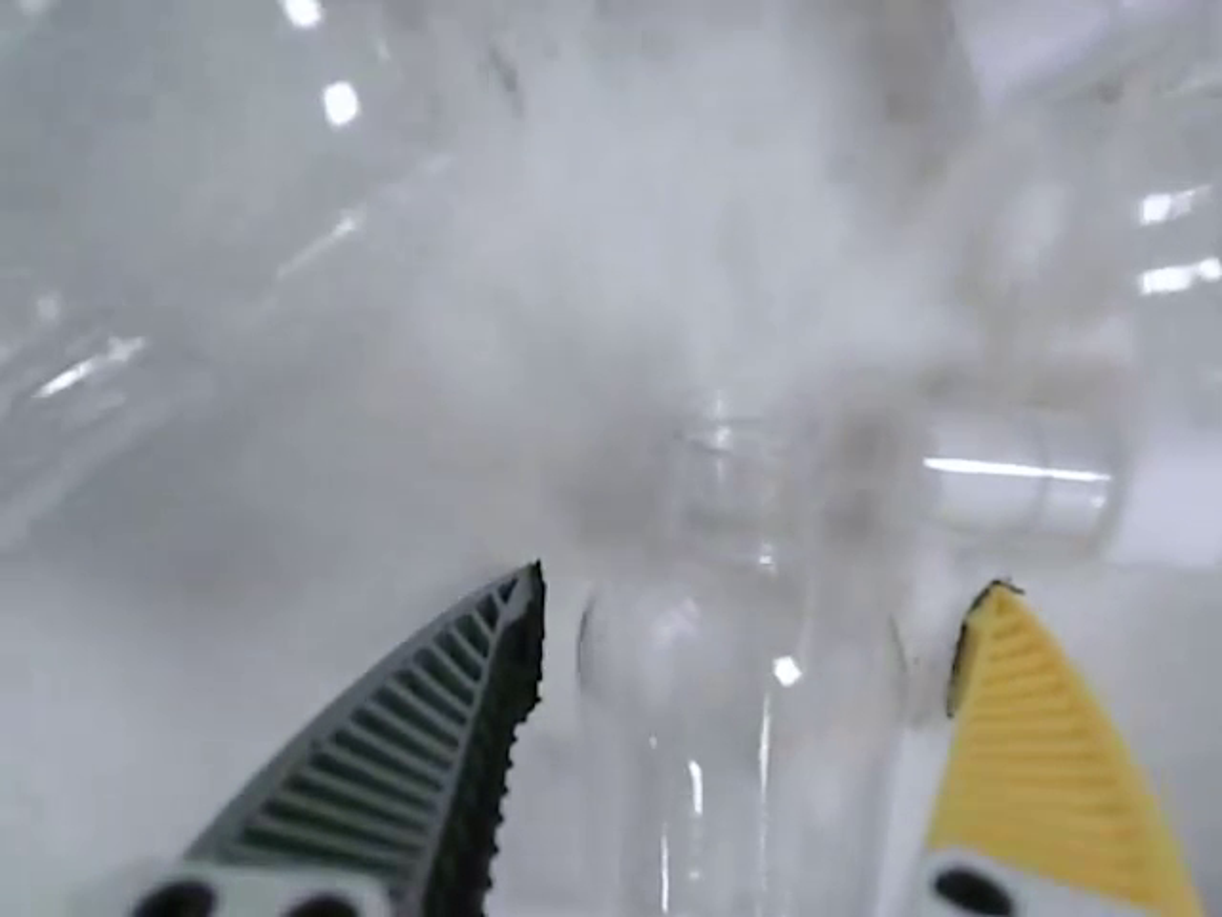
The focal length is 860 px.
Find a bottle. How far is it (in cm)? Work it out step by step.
Location: (739, 705)
Endpoints: (579, 663), (898, 663)
Size in pixels = 898 - 579 = 319 px
Actual size ≈ 5.2 cm
Distance from the camera = focal length · actual size / size in pixels = 860 · 5.2 / 319 = 14.0 cm
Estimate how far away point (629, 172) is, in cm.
11.1
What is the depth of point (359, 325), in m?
0.118
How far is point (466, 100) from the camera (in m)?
0.107
